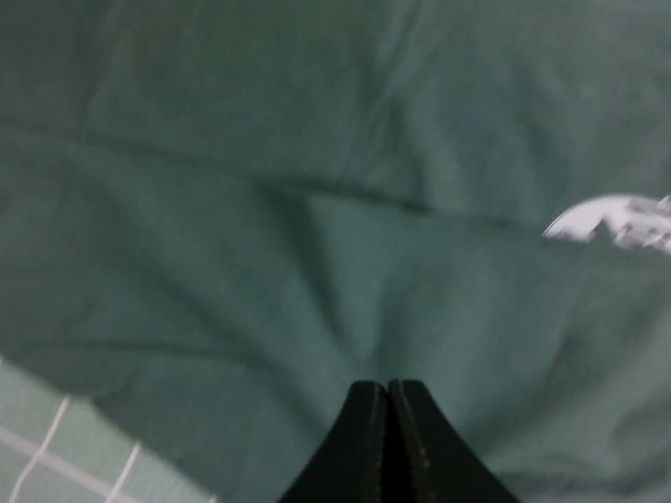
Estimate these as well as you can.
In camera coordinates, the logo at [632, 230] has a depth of 0.29 m.
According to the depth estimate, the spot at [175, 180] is 0.36 m from the camera.
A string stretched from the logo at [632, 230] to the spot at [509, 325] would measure 0.07 m.
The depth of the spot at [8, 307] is 0.36 m.
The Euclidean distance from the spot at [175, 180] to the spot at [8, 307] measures 0.12 m.
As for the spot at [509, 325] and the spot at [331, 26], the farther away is the spot at [331, 26].
